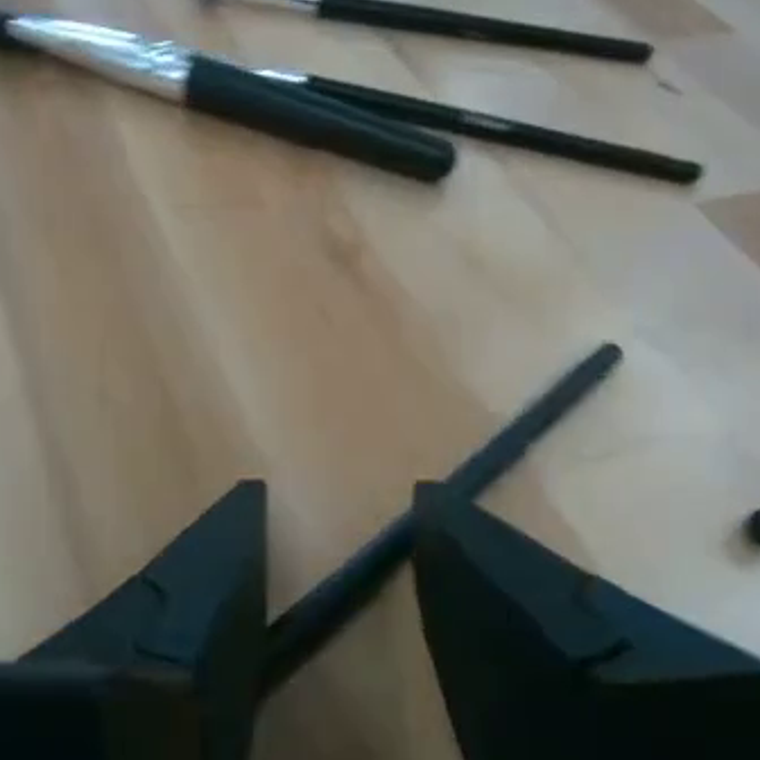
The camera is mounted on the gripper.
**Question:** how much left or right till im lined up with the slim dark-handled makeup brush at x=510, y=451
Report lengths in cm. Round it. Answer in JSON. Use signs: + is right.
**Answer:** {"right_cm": 3}

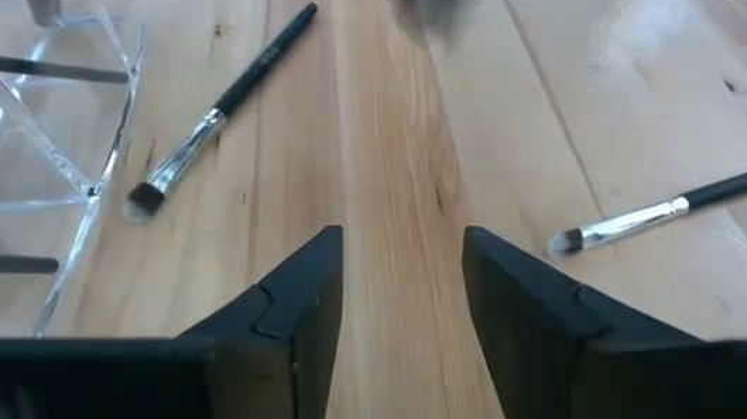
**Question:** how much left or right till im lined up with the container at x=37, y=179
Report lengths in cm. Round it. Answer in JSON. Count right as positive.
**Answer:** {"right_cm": -14}

